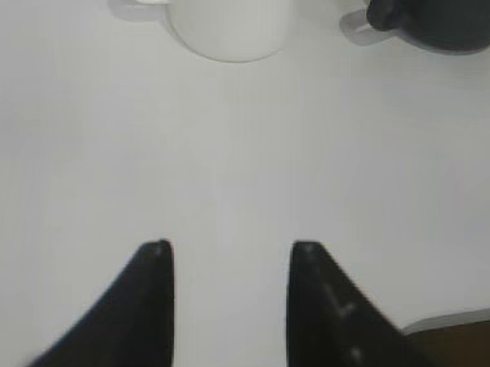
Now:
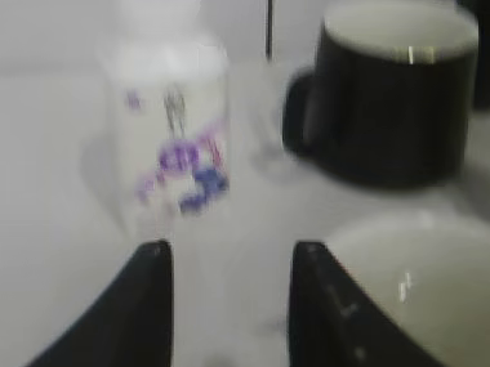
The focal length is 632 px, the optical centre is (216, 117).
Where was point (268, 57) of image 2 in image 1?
out of view
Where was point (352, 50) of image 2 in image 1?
out of view
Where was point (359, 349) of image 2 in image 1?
on the gripper
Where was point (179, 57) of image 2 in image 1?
out of view
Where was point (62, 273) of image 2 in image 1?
out of view
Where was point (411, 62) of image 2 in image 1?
out of view
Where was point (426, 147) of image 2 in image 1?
out of view
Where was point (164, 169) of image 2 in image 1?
out of view
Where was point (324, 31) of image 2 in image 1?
out of view
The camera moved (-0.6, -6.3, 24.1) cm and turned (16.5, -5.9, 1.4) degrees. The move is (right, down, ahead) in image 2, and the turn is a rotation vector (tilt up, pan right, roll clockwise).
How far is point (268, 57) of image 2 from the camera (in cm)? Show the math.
Match in image 1: out of view, so can't triangulate
Estimated depth ≈ 49.1 cm
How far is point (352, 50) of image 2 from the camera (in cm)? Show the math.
Match in image 1: out of view, so can't triangulate
Estimated depth ≈ 31.3 cm
